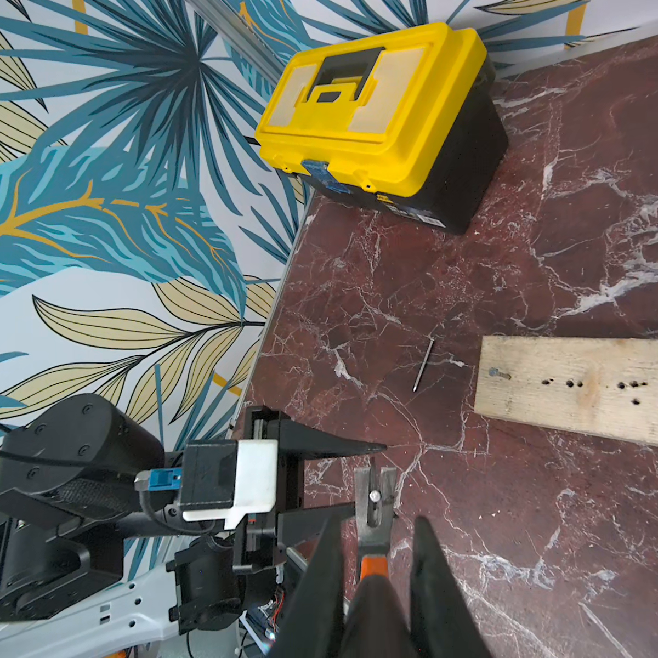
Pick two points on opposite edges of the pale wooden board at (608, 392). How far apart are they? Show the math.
Actual size ≈ 7.9 cm
Edge pixels: (606, 436), (611, 339)
Size in pixels = √((611 - 606)² + (436 - 339)²) = 97 px
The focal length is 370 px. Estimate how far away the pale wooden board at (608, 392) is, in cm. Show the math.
Depth = focal length · actual size / size in pixels = 370 · 7.9 / 97 = 30.1 cm
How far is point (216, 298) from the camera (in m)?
0.733
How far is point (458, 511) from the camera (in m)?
0.408
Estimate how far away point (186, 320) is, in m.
0.698
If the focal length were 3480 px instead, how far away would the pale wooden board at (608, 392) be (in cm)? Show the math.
Depth = focal length · actual size / size in pixels = 3480 · 7.9 / 97 = 283.4 cm
